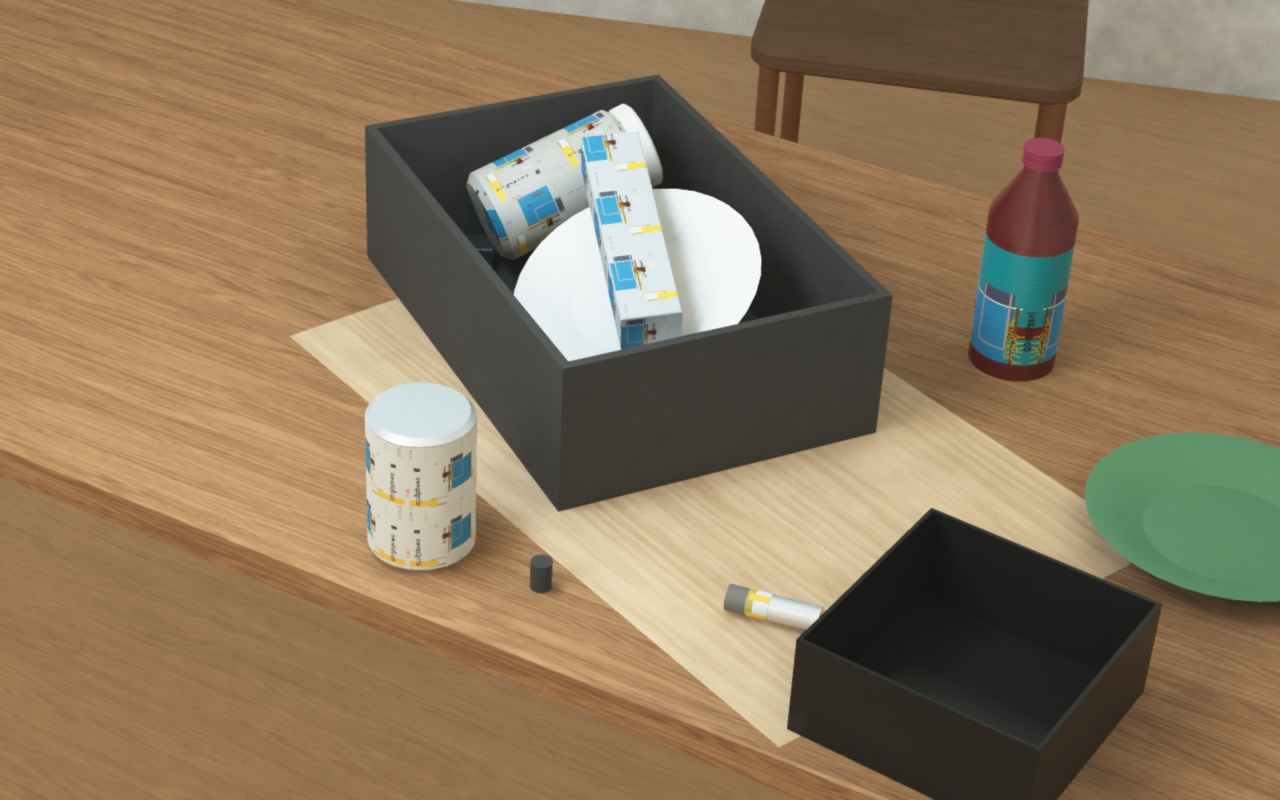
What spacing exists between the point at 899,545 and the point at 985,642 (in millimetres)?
94

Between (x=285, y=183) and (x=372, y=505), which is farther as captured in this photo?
(x=285, y=183)

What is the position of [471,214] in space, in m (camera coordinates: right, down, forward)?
(-0.139, -0.153, 1.986)

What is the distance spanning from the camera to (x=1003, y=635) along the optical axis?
1595 mm

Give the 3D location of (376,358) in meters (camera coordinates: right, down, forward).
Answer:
(-0.202, -0.032, 1.845)

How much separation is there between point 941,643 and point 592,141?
49.7 centimetres

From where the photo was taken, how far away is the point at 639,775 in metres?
2.669

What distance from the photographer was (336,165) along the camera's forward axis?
2098mm

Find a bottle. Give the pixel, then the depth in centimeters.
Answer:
[1025, 269], 180.5 centimeters

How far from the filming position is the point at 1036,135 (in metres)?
3.587

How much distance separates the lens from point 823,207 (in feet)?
6.812

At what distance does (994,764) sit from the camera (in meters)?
1.423

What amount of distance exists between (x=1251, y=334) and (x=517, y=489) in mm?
631

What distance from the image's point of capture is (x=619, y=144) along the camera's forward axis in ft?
6.019

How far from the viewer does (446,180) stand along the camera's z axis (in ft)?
6.422

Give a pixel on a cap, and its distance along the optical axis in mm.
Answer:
(541, 573), 1605 mm

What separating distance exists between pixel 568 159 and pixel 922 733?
634 millimetres

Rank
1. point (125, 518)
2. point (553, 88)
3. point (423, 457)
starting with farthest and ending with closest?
point (553, 88)
point (125, 518)
point (423, 457)

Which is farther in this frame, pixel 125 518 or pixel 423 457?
pixel 125 518
